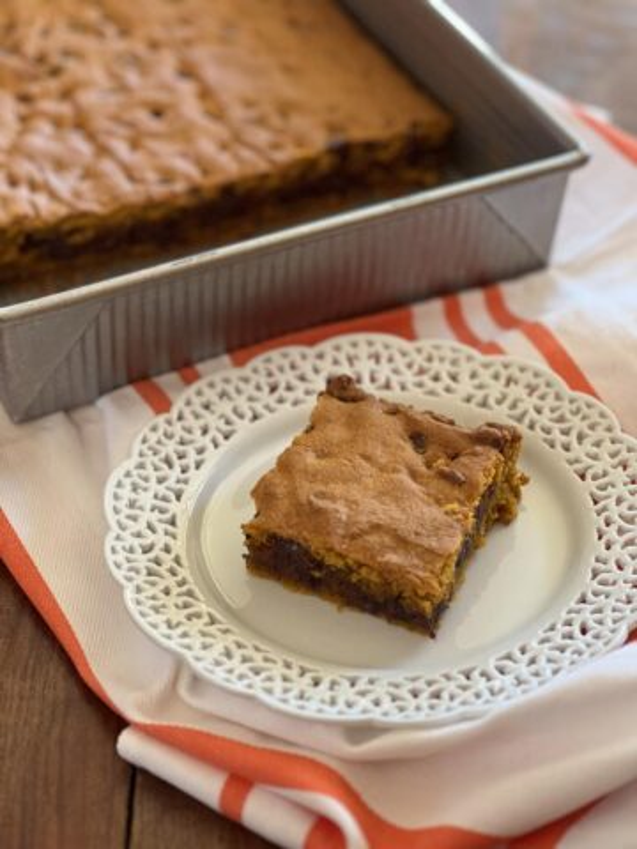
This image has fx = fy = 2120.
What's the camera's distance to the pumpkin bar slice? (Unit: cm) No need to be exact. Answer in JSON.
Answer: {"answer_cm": 64}
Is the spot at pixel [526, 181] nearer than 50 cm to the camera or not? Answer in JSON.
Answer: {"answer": false}
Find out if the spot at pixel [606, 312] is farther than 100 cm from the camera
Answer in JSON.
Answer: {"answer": false}
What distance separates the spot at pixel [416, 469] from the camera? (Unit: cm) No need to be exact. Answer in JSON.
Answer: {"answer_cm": 66}
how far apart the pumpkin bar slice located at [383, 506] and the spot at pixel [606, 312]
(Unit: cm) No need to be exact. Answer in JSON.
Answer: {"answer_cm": 15}
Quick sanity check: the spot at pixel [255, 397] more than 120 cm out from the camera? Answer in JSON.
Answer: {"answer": false}
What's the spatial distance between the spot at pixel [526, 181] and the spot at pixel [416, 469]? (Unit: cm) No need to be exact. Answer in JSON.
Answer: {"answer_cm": 15}
